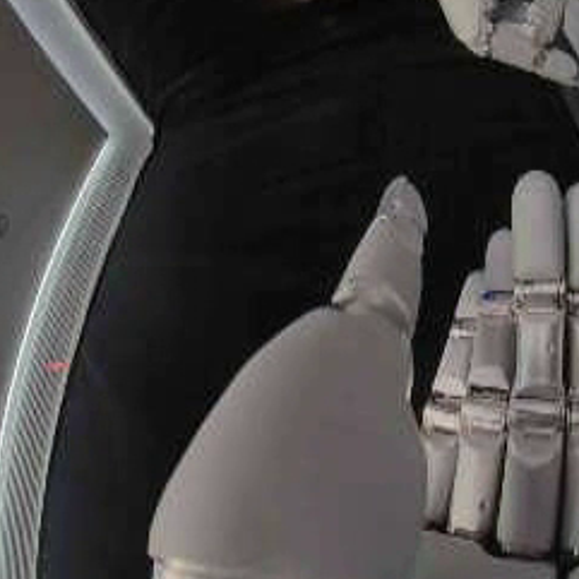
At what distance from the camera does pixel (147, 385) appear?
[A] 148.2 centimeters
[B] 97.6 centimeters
[B]
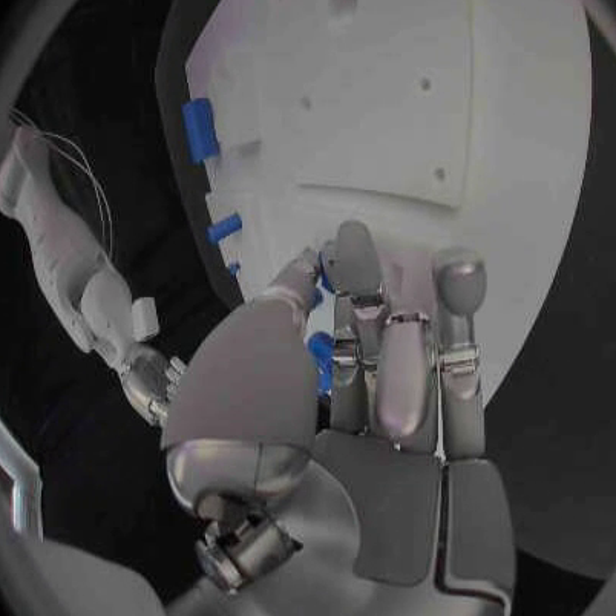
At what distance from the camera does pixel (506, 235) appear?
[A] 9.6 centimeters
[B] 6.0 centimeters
[B]
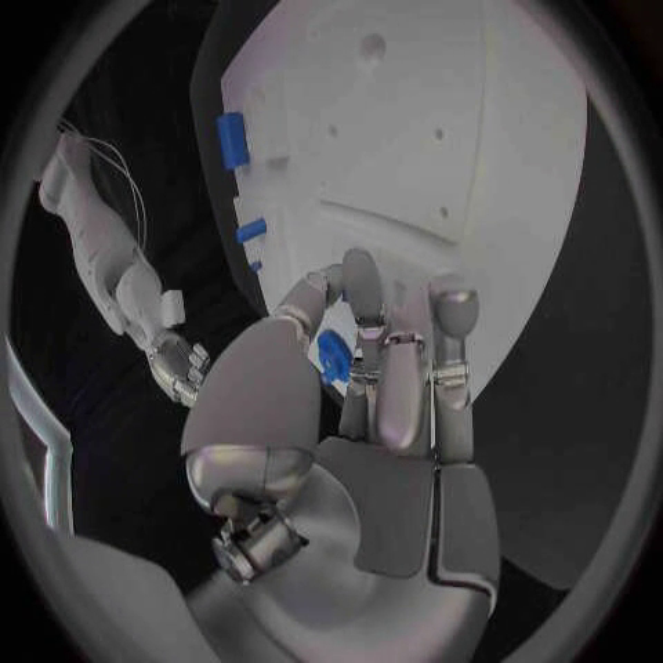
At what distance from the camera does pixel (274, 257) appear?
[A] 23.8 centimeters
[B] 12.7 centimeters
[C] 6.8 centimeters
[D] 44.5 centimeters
[A]
